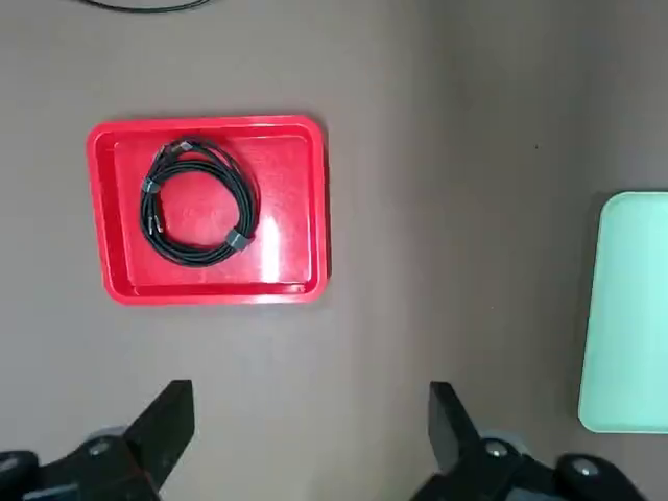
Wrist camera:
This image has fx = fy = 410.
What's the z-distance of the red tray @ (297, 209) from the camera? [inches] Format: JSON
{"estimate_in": 23.6}
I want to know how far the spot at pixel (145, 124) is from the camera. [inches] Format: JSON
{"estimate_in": 21.9}
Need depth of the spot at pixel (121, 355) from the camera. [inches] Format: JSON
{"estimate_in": 25.5}
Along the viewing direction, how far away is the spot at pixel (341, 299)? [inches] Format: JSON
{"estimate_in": 24.5}
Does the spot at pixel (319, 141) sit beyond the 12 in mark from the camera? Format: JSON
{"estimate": true}
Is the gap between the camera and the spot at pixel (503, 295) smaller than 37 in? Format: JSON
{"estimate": true}
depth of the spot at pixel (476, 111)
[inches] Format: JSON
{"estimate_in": 22.4}
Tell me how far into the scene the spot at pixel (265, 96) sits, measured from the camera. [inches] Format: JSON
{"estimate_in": 22.6}
